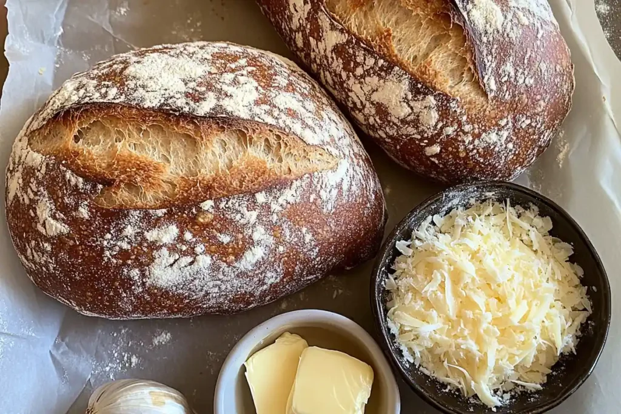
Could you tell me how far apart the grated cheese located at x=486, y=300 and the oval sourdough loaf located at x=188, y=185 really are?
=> roughly 0.185 meters
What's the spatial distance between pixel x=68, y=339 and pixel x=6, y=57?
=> roughly 0.191 meters
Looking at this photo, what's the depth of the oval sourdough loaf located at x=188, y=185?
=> roughly 0.525 meters
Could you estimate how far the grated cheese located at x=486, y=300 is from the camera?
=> roughly 0.525 meters
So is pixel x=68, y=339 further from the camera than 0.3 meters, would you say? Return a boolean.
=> true
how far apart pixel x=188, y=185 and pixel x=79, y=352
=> roughly 0.152 meters
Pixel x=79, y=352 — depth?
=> roughly 0.595 meters
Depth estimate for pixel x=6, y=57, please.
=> roughly 0.597 meters
